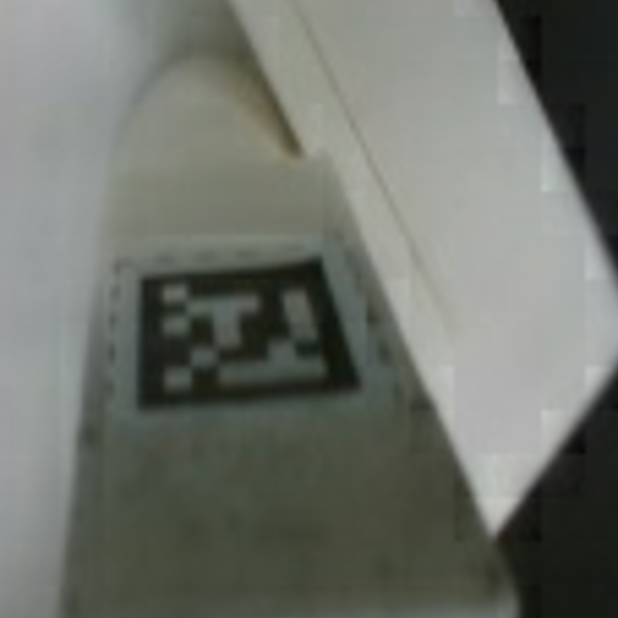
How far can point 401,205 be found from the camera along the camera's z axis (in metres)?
0.13

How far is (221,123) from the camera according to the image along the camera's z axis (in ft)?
0.41

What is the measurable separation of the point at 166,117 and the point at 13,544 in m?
0.06

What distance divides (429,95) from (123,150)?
0.05 meters

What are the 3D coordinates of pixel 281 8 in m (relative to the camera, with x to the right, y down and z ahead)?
(-0.004, -0.023, 0.117)

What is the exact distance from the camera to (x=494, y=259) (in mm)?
130

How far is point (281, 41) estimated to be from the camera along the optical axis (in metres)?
0.12

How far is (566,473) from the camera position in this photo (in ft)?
0.57

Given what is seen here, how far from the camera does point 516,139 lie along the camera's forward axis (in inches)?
5.01

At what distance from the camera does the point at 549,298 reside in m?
0.13

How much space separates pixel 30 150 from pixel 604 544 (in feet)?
0.39

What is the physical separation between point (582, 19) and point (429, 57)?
0.148ft

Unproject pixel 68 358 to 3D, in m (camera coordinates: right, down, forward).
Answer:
(-0.042, 0.005, 0.148)

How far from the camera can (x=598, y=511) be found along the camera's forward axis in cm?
17.7

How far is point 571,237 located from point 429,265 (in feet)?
0.07

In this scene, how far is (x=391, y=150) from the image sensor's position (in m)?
0.12

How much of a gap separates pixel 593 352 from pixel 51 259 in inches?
3.41

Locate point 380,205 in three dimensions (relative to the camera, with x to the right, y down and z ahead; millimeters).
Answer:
(10, -8, 126)
